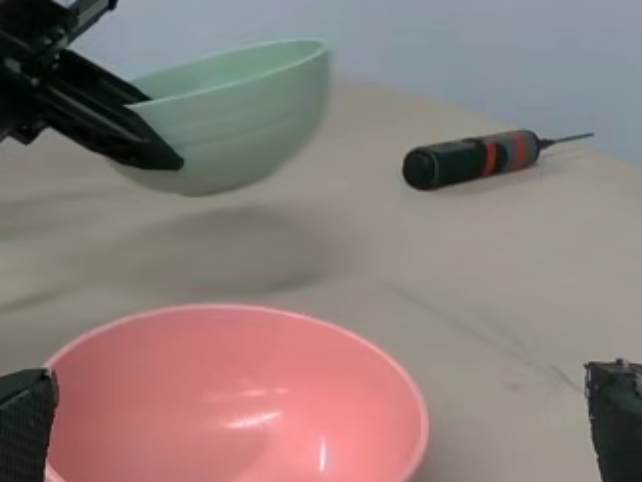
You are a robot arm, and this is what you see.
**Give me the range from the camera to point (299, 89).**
approx. 15 inches

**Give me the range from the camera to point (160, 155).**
approx. 14 inches

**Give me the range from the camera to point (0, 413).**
approx. 3 inches

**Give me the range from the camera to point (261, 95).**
approx. 15 inches

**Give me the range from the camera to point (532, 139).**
approx. 27 inches

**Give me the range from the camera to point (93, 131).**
approx. 14 inches

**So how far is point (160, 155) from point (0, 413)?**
approx. 12 inches

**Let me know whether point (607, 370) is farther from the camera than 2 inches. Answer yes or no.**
yes

